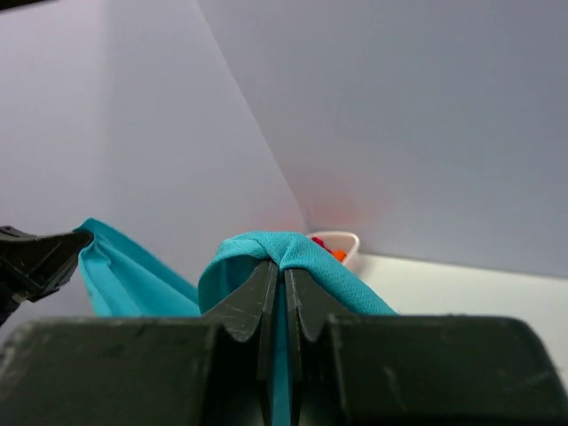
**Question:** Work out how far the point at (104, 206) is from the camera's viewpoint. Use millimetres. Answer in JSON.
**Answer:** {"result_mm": 784}

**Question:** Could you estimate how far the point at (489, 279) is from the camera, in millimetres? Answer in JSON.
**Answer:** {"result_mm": 790}

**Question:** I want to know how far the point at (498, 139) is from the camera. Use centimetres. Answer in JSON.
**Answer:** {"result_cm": 64.7}

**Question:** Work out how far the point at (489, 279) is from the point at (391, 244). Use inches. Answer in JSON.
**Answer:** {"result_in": 10.8}

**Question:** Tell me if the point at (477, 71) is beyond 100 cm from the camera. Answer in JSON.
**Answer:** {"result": false}

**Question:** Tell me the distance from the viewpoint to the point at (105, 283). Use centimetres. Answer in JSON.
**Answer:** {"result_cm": 37.3}

